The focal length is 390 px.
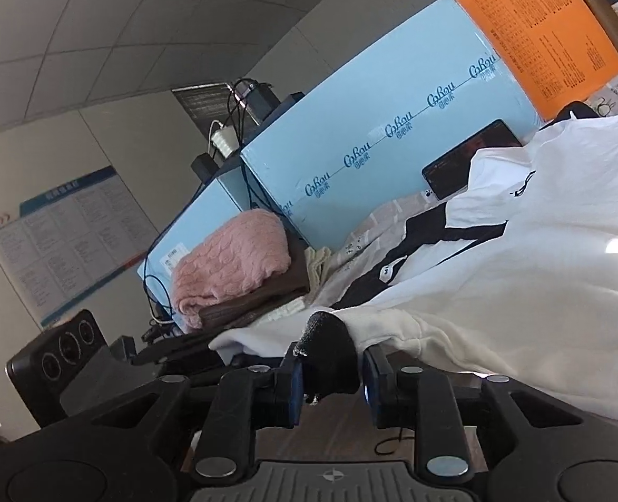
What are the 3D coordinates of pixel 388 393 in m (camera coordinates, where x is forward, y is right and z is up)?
(0.087, 0.018, -0.034)

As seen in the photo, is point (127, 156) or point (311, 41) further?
point (311, 41)

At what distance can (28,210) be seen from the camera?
2.073 meters

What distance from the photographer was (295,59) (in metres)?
4.191

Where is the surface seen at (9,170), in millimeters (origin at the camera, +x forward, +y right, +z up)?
(2058, -2034, 553)

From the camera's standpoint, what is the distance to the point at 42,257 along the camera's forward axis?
2.029m

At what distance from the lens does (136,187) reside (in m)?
2.819

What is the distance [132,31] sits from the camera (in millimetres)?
2357

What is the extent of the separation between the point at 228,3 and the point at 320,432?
3.532 meters

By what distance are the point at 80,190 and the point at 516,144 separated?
272.4 centimetres

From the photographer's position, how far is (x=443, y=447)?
6.0 cm

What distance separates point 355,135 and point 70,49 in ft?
8.101

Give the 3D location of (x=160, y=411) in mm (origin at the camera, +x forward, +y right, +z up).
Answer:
(71, -30, -32)

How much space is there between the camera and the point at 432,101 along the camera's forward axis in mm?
579

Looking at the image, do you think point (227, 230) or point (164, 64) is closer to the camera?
point (227, 230)

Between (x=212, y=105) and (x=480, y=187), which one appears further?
(x=212, y=105)

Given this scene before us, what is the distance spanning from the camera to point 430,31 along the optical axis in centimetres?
54.2

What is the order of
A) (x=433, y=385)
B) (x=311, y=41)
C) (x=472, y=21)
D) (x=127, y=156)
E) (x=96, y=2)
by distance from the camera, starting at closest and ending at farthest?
(x=433, y=385) → (x=472, y=21) → (x=96, y=2) → (x=127, y=156) → (x=311, y=41)

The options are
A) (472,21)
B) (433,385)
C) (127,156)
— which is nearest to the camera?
(433,385)

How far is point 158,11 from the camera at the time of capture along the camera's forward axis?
2345mm

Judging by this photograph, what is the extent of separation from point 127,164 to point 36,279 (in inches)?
49.47

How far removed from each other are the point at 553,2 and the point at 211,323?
2.556ft

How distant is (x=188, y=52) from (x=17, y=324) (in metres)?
2.734
